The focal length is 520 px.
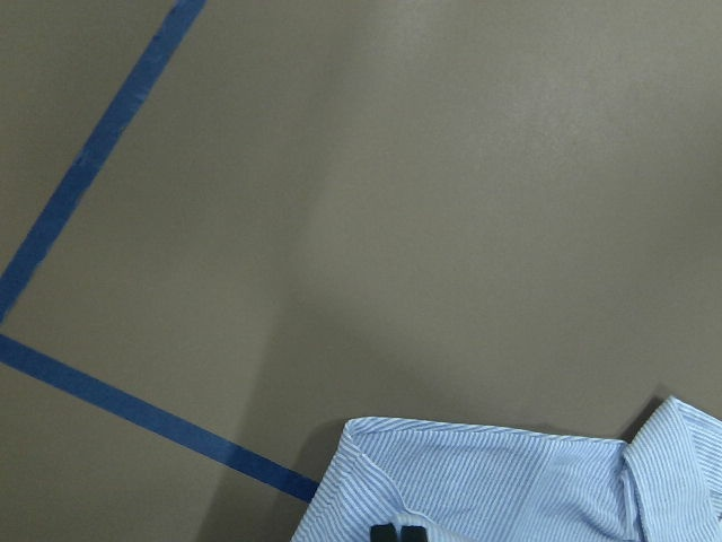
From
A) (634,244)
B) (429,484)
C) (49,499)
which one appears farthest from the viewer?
(634,244)

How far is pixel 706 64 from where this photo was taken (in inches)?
11.32

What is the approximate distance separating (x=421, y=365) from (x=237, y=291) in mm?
91

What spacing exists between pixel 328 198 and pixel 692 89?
0.697 feet

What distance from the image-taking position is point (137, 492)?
21.6 centimetres

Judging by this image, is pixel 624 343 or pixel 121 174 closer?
pixel 121 174

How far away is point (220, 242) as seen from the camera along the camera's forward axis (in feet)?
0.730

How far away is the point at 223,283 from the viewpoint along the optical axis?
0.223 meters

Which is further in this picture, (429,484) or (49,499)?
(429,484)

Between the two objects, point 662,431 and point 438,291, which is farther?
point 662,431

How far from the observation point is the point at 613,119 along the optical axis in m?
0.273

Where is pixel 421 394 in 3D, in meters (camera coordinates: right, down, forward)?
(0.028, 0.057, 0.247)

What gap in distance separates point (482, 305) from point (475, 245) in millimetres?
29

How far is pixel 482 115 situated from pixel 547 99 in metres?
0.038

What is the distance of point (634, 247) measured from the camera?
27.6 cm

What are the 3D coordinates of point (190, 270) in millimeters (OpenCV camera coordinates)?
(-72, -2, 219)

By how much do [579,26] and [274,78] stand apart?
0.523 ft

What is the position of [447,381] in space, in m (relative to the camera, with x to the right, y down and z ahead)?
(0.041, 0.051, 0.250)

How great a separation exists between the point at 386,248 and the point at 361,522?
11.5cm

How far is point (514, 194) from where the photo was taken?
25.8 cm

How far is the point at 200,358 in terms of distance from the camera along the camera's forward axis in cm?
22.1

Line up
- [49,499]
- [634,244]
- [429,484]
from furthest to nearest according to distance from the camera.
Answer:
[634,244] > [429,484] > [49,499]

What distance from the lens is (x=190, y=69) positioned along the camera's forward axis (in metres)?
0.217
